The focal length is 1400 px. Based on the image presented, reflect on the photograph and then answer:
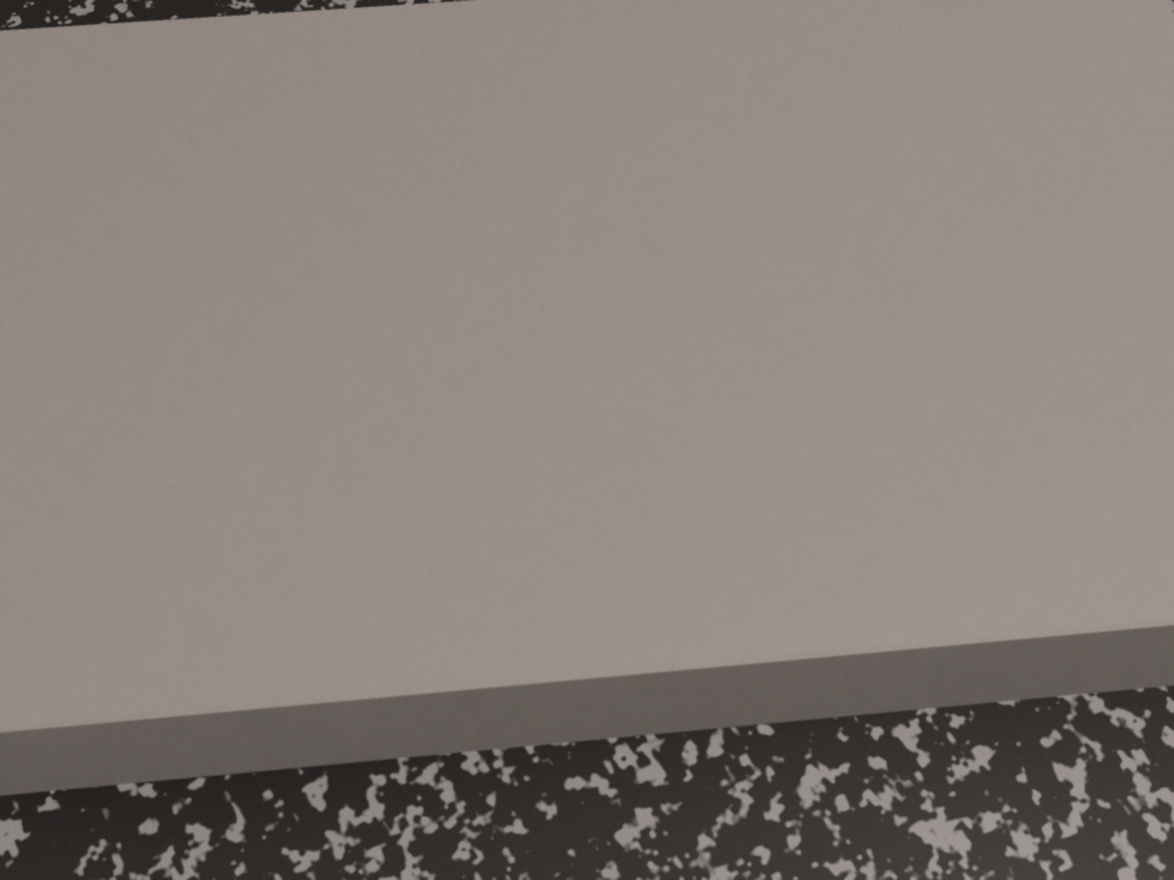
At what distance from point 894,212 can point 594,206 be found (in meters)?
0.057

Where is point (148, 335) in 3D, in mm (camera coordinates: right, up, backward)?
(-79, 19, -250)

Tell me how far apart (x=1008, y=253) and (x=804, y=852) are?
0.378ft

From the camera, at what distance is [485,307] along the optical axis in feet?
0.833

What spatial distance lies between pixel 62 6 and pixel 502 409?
0.177 metres

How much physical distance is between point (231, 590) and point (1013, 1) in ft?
0.660

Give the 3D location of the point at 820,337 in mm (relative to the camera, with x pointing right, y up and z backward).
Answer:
(42, 18, -251)

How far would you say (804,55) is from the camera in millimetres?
287

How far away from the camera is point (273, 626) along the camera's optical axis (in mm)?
222

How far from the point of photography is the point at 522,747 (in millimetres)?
244

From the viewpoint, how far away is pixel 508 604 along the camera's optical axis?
0.734 feet

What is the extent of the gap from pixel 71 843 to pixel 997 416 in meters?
0.174

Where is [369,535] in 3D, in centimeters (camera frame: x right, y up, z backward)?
(-3.6, -1.6, -23.0)

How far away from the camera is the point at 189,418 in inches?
9.50

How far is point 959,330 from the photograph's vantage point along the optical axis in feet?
0.826

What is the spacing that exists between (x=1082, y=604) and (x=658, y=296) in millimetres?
90

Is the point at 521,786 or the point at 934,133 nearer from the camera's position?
the point at 521,786

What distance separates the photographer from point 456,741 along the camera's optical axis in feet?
0.779

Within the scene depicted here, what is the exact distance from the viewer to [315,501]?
0.233 m

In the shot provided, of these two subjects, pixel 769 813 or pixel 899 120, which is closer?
pixel 769 813
